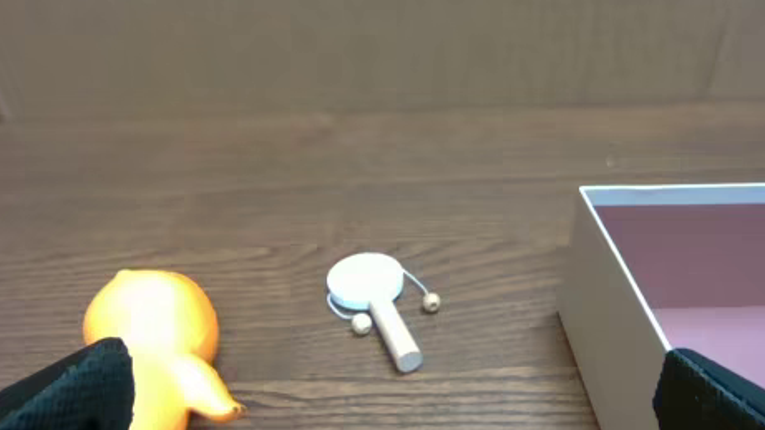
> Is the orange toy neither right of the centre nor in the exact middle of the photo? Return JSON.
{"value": "yes"}
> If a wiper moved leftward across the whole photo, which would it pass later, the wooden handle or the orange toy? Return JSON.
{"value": "the orange toy"}
